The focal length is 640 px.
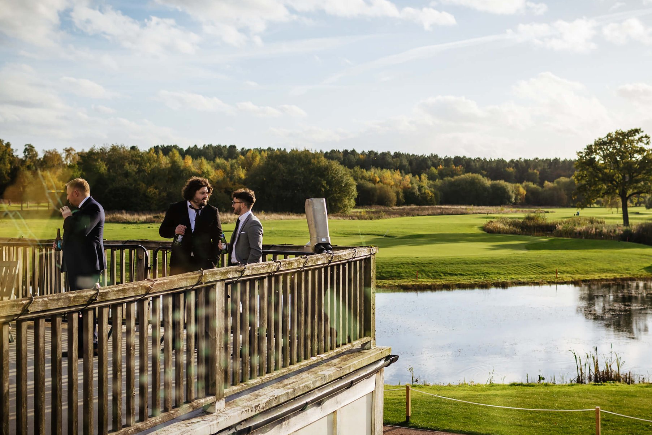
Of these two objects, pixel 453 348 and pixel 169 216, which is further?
pixel 453 348

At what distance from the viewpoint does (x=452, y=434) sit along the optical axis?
46.2 ft

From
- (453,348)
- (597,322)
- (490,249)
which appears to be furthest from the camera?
(490,249)

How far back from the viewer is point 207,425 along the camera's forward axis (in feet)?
18.4

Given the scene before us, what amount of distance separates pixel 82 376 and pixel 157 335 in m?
1.26

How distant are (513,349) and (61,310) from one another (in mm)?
21994

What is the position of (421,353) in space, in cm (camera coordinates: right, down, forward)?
(350, 501, 2348)

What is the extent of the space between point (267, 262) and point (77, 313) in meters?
2.34

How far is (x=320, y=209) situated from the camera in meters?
8.70

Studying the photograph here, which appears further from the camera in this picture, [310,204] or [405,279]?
[405,279]

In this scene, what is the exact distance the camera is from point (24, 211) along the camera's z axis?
257 ft

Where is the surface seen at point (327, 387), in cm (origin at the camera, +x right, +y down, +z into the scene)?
(2, 201, 758)

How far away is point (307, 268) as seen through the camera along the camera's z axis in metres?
7.54

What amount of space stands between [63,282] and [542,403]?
11.7 meters

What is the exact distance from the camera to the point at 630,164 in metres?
68.4

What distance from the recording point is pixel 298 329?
7.60 m

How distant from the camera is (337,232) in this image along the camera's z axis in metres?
66.6

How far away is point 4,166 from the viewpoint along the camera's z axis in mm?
66378

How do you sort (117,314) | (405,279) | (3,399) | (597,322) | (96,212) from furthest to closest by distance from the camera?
1. (405,279)
2. (597,322)
3. (96,212)
4. (117,314)
5. (3,399)

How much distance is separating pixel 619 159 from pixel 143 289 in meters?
72.6

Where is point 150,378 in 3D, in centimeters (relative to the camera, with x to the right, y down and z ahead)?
(-172, 158, 640)

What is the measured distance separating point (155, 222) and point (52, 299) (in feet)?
224

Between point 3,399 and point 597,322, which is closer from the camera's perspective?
point 3,399
